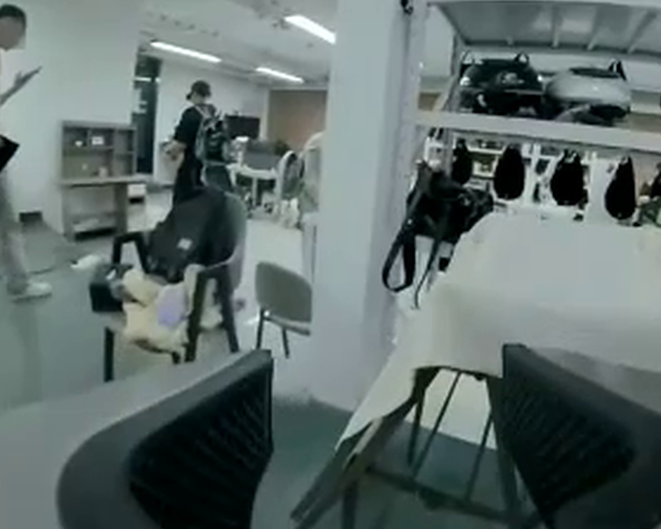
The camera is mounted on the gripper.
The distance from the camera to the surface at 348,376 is 1372 millimetres.
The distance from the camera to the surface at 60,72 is 2961 millimetres.
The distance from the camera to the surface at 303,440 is 1292 millimetres.
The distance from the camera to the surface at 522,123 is 874 millimetres.
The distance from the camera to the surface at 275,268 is 1573 millimetres.
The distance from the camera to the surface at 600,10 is 722 millimetres.
